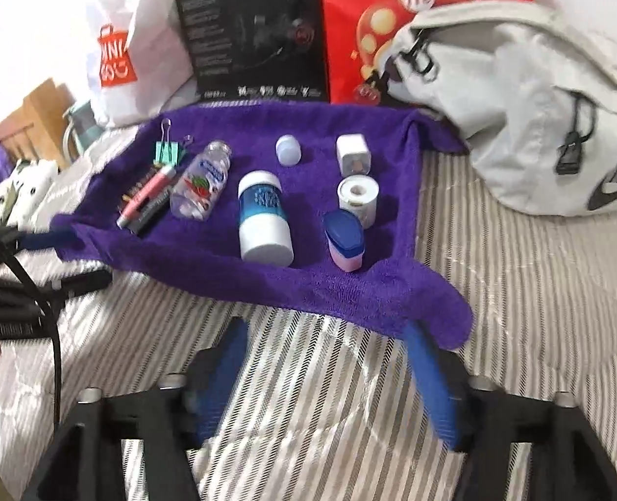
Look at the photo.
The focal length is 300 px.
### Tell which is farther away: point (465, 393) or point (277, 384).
Point (277, 384)

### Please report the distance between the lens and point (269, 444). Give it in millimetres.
151 mm

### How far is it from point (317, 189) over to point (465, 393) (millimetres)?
221 mm

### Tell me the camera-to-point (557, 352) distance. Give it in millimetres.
149 mm

